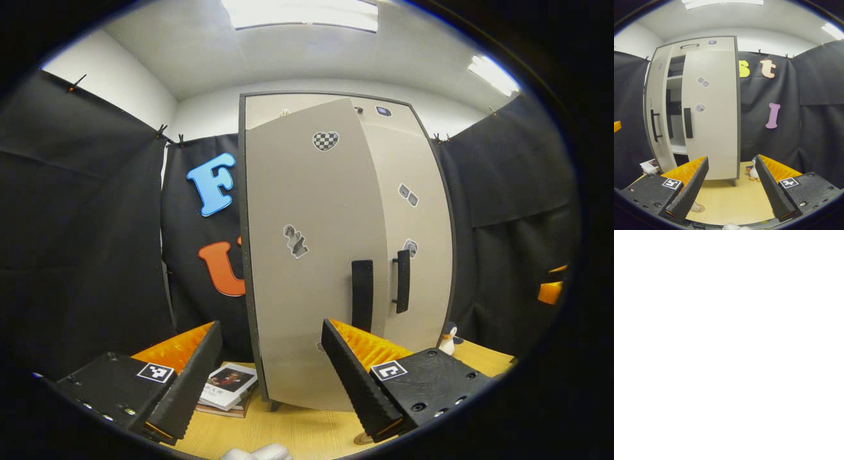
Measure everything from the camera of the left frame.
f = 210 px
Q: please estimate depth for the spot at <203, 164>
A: 0.915m
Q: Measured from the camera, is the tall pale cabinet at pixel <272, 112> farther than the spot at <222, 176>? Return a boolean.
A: false
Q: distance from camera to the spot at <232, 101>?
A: 1.289m
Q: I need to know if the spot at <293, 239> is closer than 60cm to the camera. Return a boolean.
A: true
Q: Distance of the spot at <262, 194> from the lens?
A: 0.369m
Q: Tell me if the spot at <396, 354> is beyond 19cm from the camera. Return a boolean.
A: false
